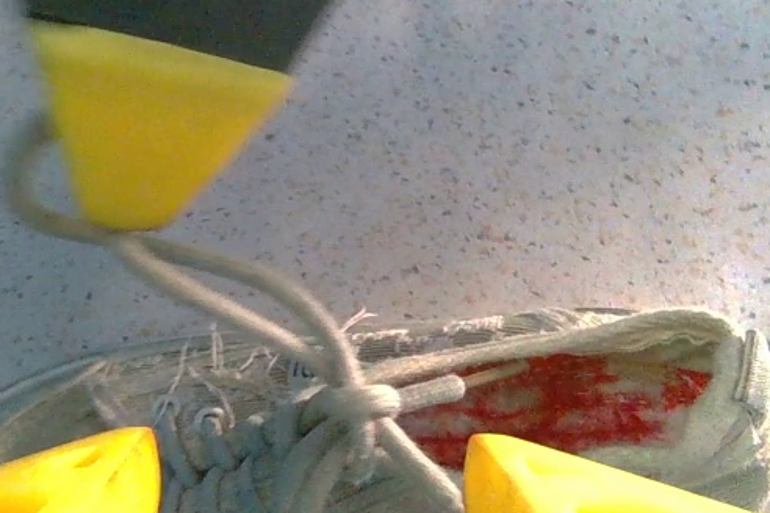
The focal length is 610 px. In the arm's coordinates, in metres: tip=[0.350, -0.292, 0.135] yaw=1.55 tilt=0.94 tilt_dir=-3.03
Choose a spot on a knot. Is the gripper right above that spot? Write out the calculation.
Knot: pixel (349, 402)
Going straight down, the gripper lands at: (355, 493)
Offset right in the image ~ 0.002 m
Offset up in the image ~ 0.017 m
Image right, in the arm's axes = (cos(yaw), sin(yaw)) = (cos(1.55), sin(1.55)) = (0.021, 1.000)
Image up, in the arm's axes = (-sin(yaw), cos(yaw)) = (-1.000, 0.021)
Move = offset right * image right + offset up * image up = 0.002 * (0.021, 1.000) + 0.017 * (-1.000, 0.021) = (-0.017, 0.002) m
Target = tip + move = (0.350, -0.292) + (-0.017, 0.002) = (0.333, -0.290) m
Distance to move = sqrt((-0.017)**2 + 0.002**2) = 0.017 m
Lined up (within 0.02 m)? 0.017 < 0.02, so yes
